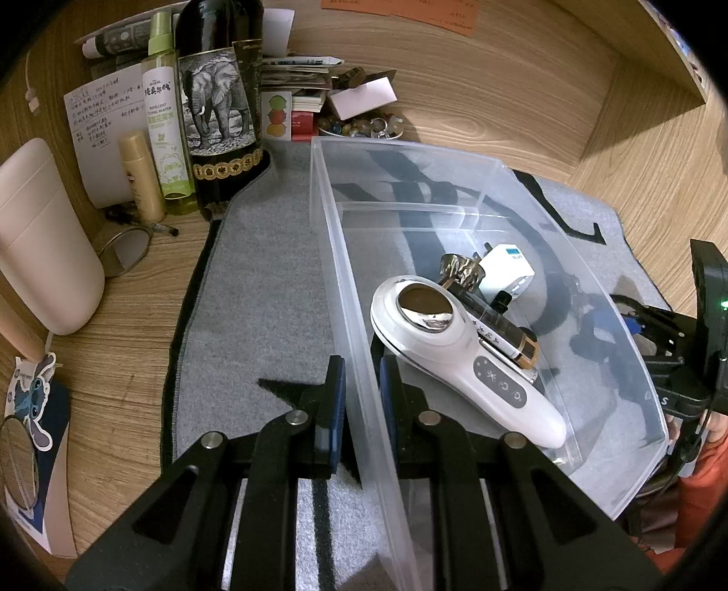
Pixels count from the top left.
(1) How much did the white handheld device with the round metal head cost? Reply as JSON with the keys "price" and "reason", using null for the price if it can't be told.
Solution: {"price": null, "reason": "The photo doesn't show what the device cost."}
(2) By what amount is the small tube located at (141,175) deeper than the dark bottle located at (501,330) in m? A rough figure will do.
Solution: 0.03 meters
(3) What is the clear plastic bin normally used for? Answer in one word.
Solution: Storage
(4) So is the spot at (383,436) further from the camera than 0.1 meters, would you say?
Solution: nope
(5) What's the distance from my viewpoint to the spot at (477,407) in m? A rough figure will do.
Solution: 0.14 meters
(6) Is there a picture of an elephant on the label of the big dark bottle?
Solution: Yes, there is.
